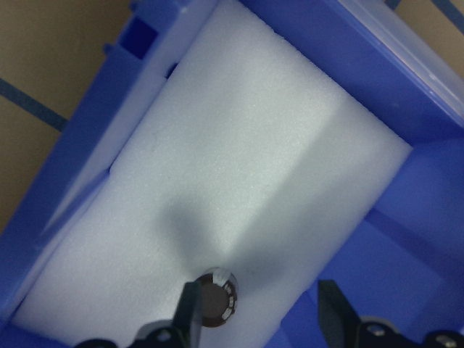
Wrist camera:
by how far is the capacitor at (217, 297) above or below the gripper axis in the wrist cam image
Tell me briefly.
Looks like 0.011 meters up.
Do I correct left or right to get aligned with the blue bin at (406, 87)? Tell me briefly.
Hmm, right.
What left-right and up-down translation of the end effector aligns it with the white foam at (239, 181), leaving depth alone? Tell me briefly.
Approximately 0.008 meters left and 0.045 meters up.
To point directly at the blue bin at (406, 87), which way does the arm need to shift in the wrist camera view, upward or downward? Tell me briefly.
Camera frame says up.
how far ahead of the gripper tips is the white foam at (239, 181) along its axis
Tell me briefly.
Approximately 0.087 meters.
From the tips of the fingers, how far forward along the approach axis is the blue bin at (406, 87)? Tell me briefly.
Something like 0.046 meters.
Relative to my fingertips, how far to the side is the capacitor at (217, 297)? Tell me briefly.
0.018 meters left, approximately.
